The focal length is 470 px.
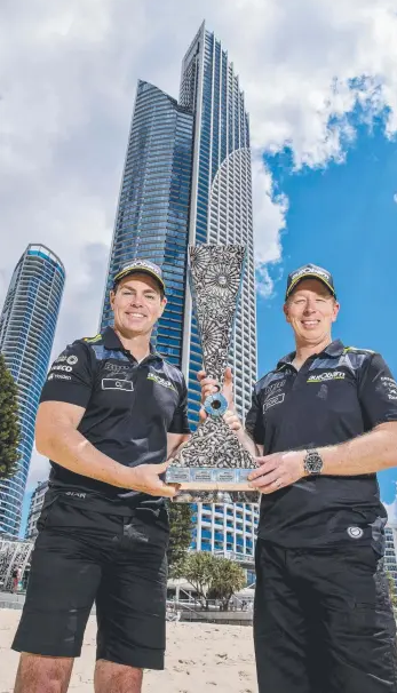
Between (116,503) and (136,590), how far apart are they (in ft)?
1.54

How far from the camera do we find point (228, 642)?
32.5 ft

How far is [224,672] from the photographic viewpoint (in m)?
6.64

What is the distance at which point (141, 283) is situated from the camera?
3.15 m

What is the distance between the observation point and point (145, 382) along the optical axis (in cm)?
296

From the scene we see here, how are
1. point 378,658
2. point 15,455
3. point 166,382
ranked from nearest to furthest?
point 378,658
point 166,382
point 15,455

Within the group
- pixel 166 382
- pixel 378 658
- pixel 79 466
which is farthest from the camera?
pixel 166 382

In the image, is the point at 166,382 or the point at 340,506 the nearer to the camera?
the point at 340,506

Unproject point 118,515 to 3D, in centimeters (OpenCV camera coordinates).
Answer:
(-44, 93, 257)

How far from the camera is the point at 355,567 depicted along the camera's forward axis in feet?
7.14

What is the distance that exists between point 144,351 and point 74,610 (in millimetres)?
1572

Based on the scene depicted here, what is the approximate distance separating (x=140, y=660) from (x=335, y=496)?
135cm

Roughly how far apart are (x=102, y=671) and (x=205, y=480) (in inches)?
44.3

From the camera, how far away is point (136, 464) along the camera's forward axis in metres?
2.70

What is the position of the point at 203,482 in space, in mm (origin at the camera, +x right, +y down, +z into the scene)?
(27, 800, 2742)

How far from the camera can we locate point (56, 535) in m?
2.47

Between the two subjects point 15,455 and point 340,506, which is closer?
point 340,506

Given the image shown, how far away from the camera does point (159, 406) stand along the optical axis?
294 cm

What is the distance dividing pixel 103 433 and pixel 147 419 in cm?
28

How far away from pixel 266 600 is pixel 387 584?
1.90 feet

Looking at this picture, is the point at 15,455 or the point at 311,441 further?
the point at 15,455

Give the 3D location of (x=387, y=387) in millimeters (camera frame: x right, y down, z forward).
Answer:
(1020, 220, 2515)

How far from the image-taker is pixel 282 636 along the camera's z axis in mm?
2209
